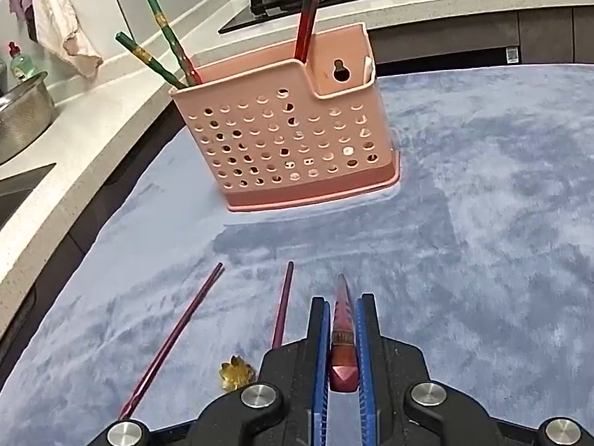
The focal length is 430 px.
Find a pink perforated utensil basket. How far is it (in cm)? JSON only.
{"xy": [285, 133], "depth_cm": 38.1}
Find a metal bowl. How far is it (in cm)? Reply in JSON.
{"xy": [13, 120], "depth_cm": 70.6}
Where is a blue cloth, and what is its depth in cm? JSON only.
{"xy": [569, 259], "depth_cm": 27.9}
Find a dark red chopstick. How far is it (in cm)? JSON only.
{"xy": [180, 326], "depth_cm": 33.5}
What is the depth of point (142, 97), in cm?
72.4
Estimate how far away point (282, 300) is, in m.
0.329
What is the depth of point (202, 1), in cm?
117.0
